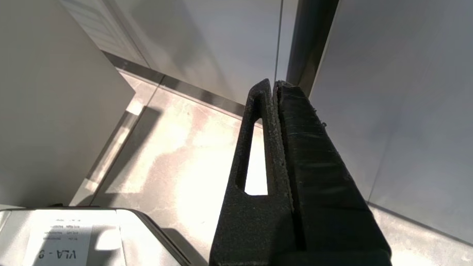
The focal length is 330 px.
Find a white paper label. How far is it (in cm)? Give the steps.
Location: (58, 243)
Opposite edges: (28, 241), (88, 245)
Apparent size = sqrt((88 - 28)^2 + (245 - 241)^2) = 60 px
Actual size: about 10.1 cm
Depth = focal length * actual size / apparent size = 330 * 10.1 / 60 = 55.5 cm
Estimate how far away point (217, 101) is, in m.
0.894
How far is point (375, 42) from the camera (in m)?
0.248
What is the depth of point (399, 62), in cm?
25.6
